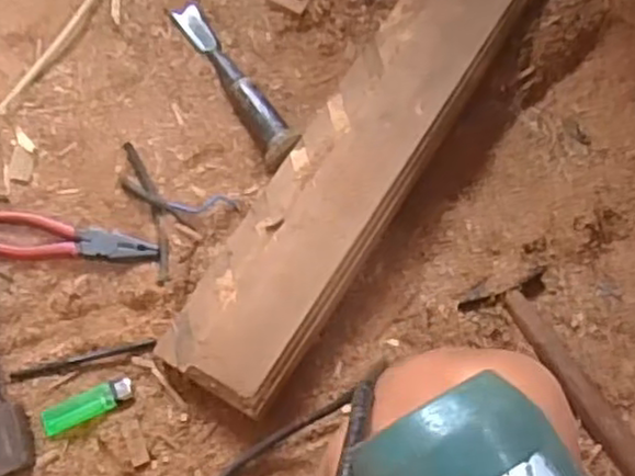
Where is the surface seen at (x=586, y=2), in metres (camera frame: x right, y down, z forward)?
(0.286, -0.250, 0.811)

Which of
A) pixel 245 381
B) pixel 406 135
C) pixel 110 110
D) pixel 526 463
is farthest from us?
pixel 110 110

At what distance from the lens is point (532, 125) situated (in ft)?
2.667

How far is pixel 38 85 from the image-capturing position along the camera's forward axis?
2.718 ft

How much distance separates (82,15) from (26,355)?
0.389 metres

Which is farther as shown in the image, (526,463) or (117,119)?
(117,119)

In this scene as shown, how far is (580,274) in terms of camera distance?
0.745 meters

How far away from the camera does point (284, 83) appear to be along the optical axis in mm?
835

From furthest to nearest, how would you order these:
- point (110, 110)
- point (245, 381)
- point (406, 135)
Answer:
point (110, 110) → point (406, 135) → point (245, 381)

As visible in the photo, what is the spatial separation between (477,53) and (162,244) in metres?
0.369

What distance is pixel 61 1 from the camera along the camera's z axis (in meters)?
0.879

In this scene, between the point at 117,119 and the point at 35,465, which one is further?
the point at 117,119

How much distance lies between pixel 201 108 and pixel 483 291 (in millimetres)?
350

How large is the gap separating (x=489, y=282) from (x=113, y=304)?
36.6cm

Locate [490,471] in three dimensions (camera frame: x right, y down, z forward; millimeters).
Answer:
(65, 87, 278)

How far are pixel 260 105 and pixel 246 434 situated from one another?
1.074 feet

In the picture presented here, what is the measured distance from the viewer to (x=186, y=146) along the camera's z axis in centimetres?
79.7

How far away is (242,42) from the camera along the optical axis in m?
0.845

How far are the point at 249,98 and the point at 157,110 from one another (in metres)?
0.104

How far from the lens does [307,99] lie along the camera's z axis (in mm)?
834

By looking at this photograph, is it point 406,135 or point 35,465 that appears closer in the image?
point 35,465

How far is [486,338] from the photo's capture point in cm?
71.2

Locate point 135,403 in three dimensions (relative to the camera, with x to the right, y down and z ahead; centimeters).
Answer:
(-16.6, 15.1, 69.2)
